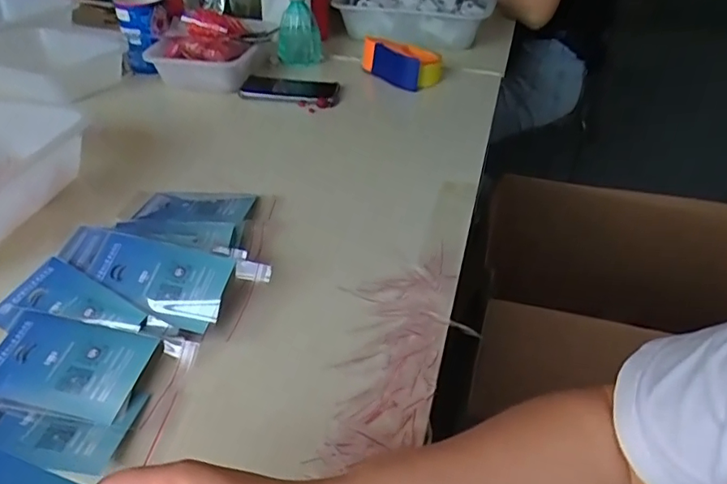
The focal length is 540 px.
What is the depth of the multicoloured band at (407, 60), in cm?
96.3
